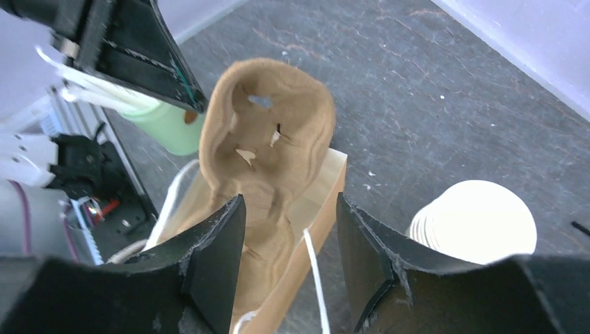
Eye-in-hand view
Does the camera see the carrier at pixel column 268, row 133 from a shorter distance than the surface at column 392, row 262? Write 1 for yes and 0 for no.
0
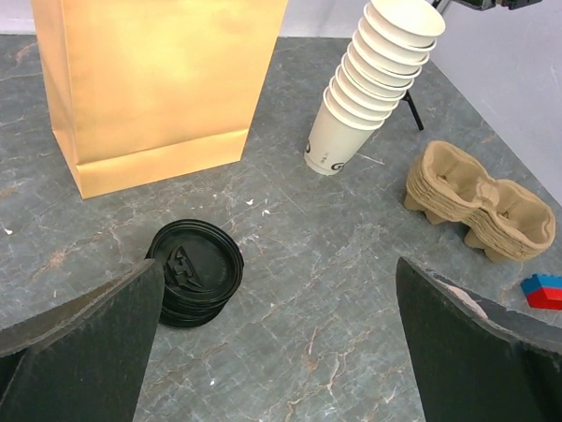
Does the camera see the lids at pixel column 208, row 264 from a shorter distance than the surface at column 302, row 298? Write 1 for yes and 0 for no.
1
